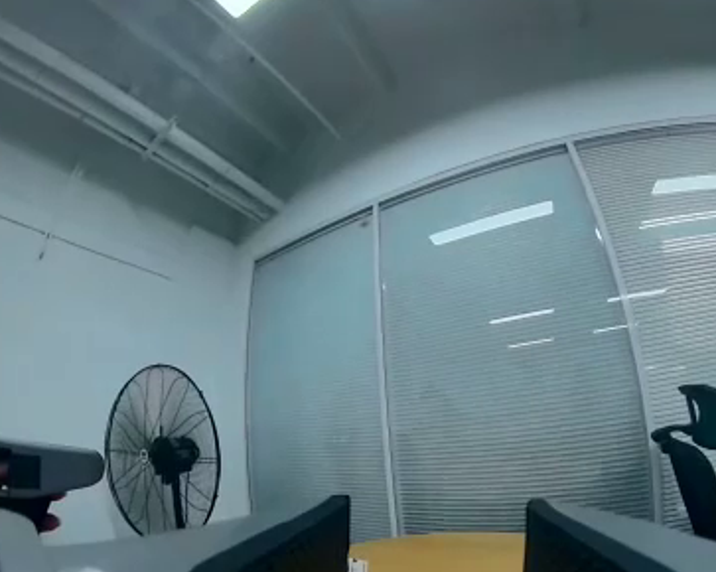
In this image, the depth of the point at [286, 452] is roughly 154 cm.
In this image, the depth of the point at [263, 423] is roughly 173 cm.
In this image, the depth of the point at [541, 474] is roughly 78 cm.
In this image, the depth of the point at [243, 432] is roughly 183 cm.
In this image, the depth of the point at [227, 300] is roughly 230 cm.
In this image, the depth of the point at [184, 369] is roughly 185 cm.
